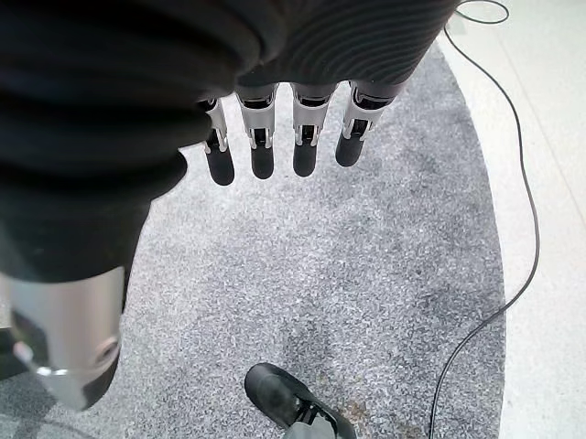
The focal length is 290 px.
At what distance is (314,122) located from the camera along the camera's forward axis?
156 millimetres

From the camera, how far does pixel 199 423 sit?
47.6cm

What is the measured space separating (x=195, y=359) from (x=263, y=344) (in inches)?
4.93

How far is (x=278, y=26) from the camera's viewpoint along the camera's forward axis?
0.066 m

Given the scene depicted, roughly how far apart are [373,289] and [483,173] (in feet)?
1.249

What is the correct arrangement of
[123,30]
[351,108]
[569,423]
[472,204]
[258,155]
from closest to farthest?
[123,30], [351,108], [258,155], [569,423], [472,204]

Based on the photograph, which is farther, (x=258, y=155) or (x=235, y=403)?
(x=235, y=403)

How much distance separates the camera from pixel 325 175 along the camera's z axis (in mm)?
678

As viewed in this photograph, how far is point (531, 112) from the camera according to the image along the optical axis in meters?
0.718

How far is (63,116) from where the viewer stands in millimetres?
39

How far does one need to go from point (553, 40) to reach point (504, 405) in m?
1.042

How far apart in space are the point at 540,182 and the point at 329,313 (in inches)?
21.51

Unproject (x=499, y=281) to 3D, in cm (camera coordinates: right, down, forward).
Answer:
(40.4, 8.5, 53.2)

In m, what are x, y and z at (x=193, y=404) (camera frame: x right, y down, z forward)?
(-0.145, 0.287, 0.490)

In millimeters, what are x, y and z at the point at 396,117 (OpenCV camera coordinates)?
(299, -302, 741)

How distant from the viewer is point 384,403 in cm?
46.3

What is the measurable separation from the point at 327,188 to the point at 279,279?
0.786ft

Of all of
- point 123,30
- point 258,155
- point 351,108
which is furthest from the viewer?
point 258,155

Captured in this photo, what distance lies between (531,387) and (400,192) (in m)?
0.404

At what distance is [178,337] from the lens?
21.37 inches

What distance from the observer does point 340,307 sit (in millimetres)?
536

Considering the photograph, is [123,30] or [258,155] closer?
[123,30]

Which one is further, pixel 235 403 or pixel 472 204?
pixel 472 204
